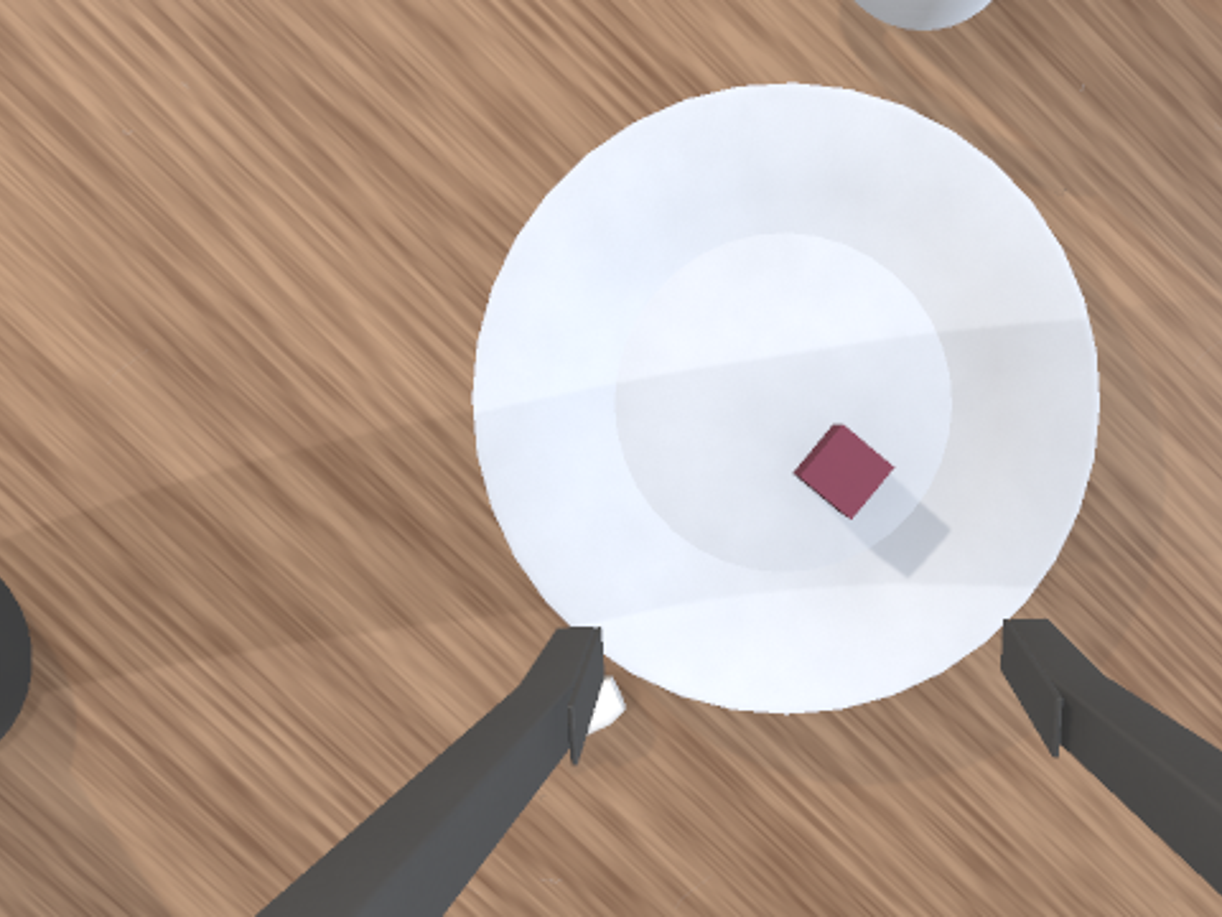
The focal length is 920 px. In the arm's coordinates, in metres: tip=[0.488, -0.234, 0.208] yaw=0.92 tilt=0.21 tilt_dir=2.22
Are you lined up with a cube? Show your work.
Cube: at (843, 469)
Spot straight below the gripper: (749, 543)
Error right in the image ≈ 0.032 m
Error up in the image ≈ 0.028 m
Image right, in the arm's axes = (cos(yaw), sin(yaw)) = (cos(0.92), sin(0.92)) = (0.606, 0.796)
Image up, in the arm's axes = (-sin(yaw), cos(yaw)) = (-0.796, 0.606)
Move = error right × image right + error up × image up = 0.032 × (0.606, 0.796) + 0.028 × (-0.796, 0.606) = (-0.003, 0.042) m
New position = tip + move = (0.488, -0.234) + (-0.003, 0.042) = (0.485, -0.192) m
Distance to move = √((-0.003)² + 0.042²) = 0.042 m
Lined up (within 0.02 m)? 0.042 ≥ 0.02, so no
